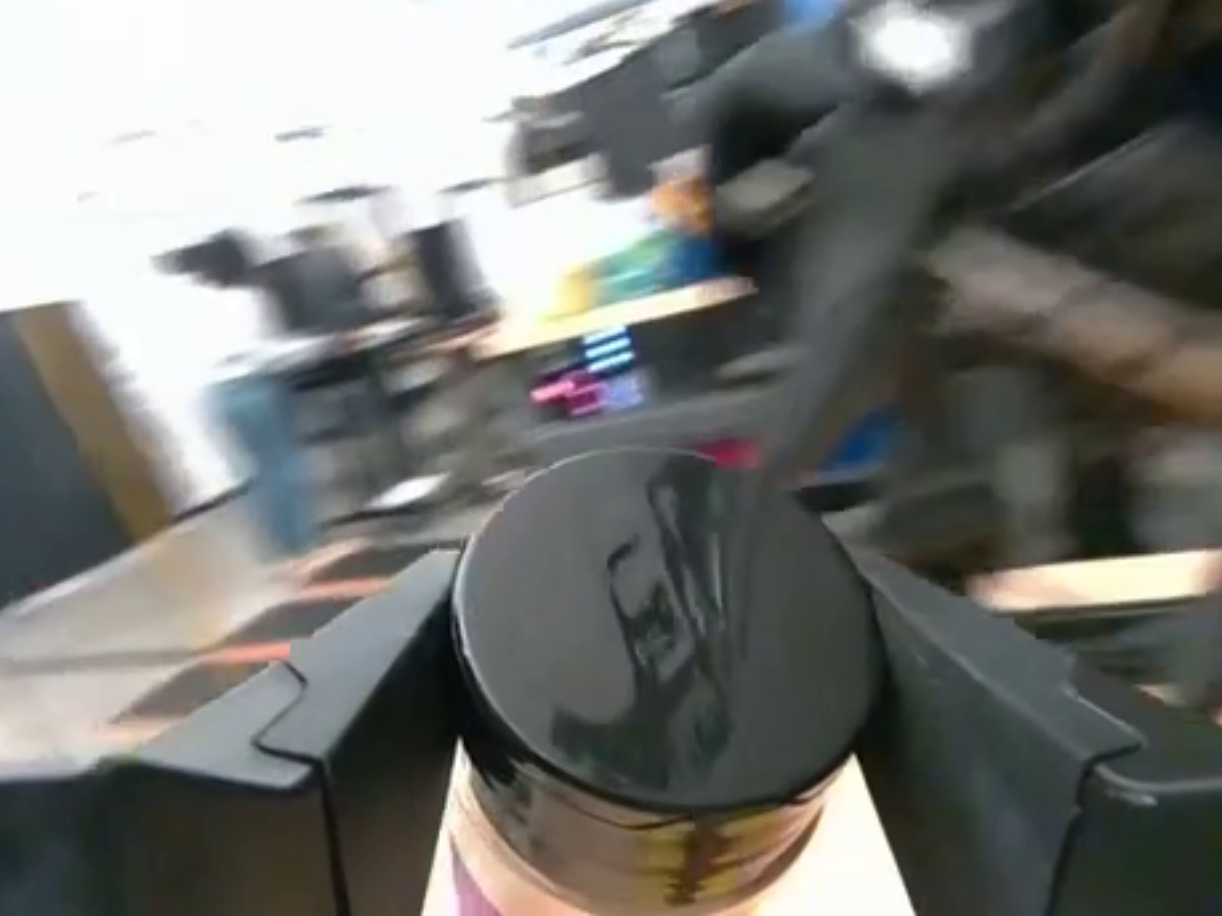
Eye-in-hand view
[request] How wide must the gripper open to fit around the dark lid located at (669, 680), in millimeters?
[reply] ~43 mm.
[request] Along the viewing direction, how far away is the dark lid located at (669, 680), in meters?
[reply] ~0.085 m.
